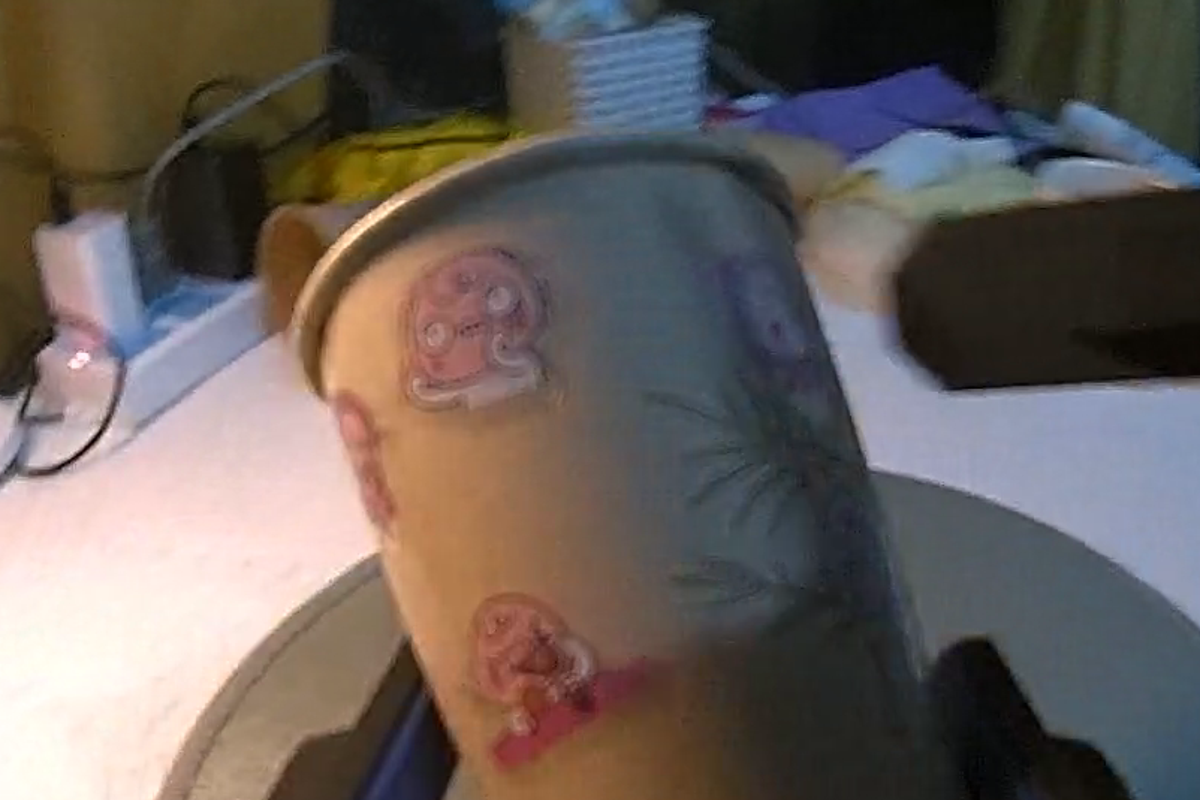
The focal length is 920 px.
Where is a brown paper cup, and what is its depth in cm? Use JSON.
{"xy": [569, 359], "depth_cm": 8.8}
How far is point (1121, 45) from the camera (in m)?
1.01
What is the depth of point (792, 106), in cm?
61.4
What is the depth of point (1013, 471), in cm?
33.6
